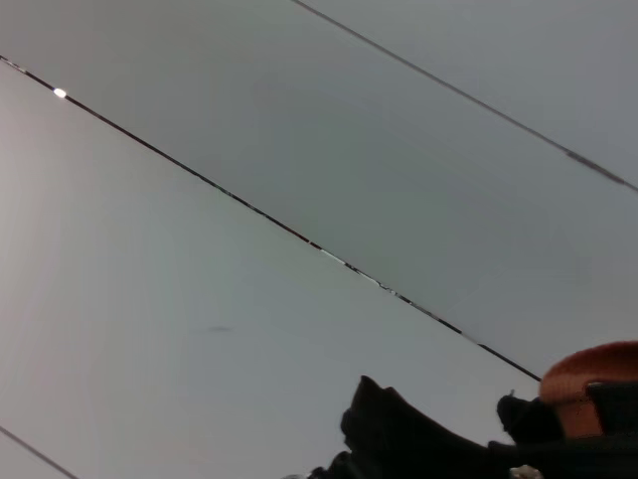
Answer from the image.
Estimate how far from the lens the surface at (507, 302) is. Answer in cm.
69.9 cm

Estimate how far from the lens the surface at (186, 165) is. Answer in cm.
83.5 cm

Estimate how far from the lens the surface at (167, 124) is. Answer in cm.
76.8 cm

Estimate how far from the lens the surface at (303, 265) is. Answer in cm.
82.0 cm

Estimate how far from the lens the surface at (67, 124) is. Answer in cm.
83.3 cm

